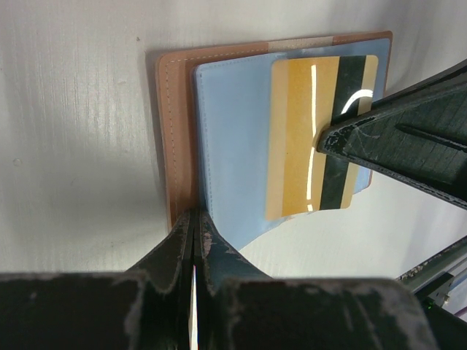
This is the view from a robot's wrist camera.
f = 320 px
[request] After going 8 centimeters forward, am I still short of the gold credit card @ (323, 85)?
[reply] Nope.
[request] Where is the gold credit card @ (323, 85) left-right relative to the gripper fingers, and how far?
[reply] 6.3 centimeters right.
[request] how far forward along the gripper's axis is the leather @ (176, 62) relative to the finger tips
[reply] 2.8 centimeters.
